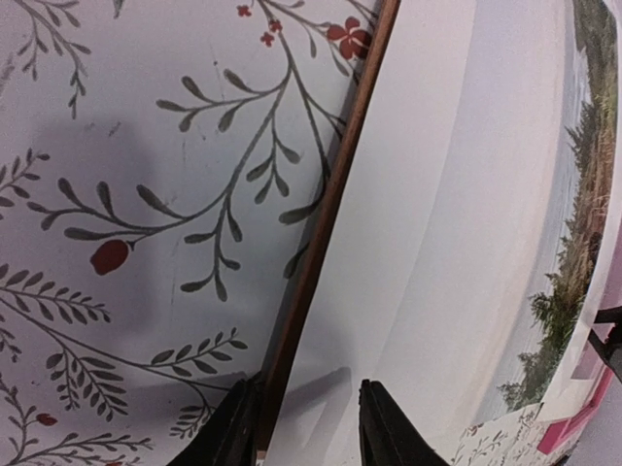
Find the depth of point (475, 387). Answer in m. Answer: 0.152 m
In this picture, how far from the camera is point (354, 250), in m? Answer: 0.101 m
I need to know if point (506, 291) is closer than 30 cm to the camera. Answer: yes
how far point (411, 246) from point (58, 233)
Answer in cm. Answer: 10.7 cm
